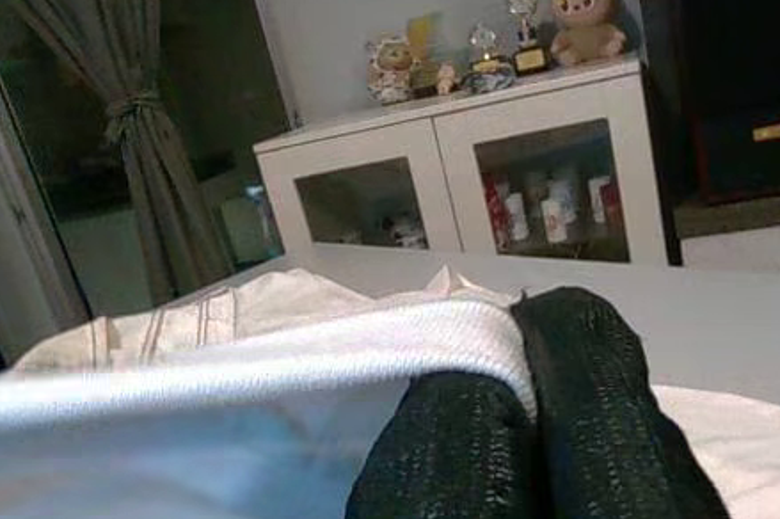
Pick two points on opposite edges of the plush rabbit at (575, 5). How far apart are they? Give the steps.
Actual span ≈ 13.4 cm
Opposite edges: (551, 5), (615, 5)
Span in pixels = 615 - 551 = 64 px
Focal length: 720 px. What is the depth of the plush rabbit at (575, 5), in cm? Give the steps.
Depth = focal length · actual span / span in pixels = 720 · 13.4 / 64 = 150.8 cm
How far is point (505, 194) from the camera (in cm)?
142.1
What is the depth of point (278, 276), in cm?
102.7
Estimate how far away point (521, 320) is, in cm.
9.0
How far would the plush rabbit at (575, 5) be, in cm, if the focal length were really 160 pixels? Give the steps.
Depth = focal length · actual span / span in pixels = 160 · 13.4 / 64 = 33.5 cm
